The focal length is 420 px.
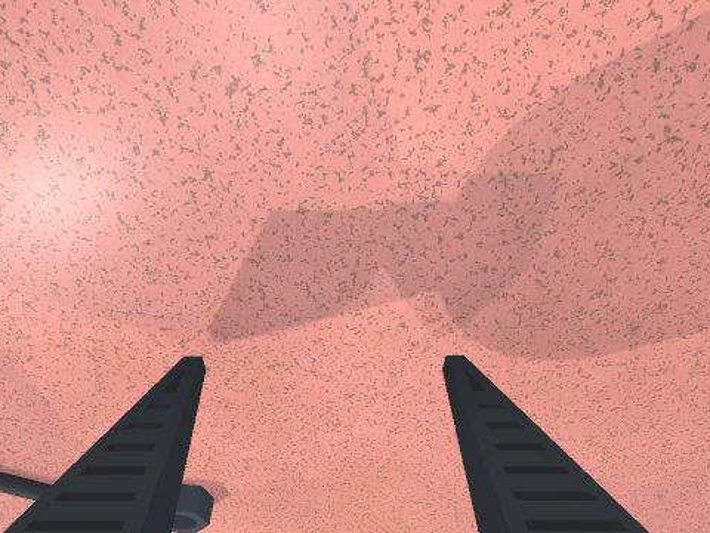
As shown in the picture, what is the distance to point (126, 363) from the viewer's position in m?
0.12

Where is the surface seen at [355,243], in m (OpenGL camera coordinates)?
(0.000, 0.005, -0.099)

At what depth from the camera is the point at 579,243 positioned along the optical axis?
10.4cm

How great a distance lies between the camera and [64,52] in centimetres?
7.0

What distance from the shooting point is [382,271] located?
0.343 feet

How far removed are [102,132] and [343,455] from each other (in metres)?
0.13

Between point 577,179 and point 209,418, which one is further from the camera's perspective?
point 209,418

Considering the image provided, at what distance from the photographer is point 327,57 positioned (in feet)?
0.25

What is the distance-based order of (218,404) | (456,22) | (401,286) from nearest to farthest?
1. (456,22)
2. (401,286)
3. (218,404)

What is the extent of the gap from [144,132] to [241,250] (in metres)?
0.03

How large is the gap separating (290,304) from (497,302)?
0.05m

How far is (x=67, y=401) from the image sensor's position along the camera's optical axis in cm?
12.7

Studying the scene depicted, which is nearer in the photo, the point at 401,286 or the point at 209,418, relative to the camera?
the point at 401,286

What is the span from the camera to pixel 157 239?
0.09 metres

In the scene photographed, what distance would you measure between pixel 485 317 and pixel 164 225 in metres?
0.09

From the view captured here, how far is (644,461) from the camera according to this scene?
0.17m

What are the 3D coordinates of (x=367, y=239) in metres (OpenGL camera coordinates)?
(0.003, 0.006, -0.099)
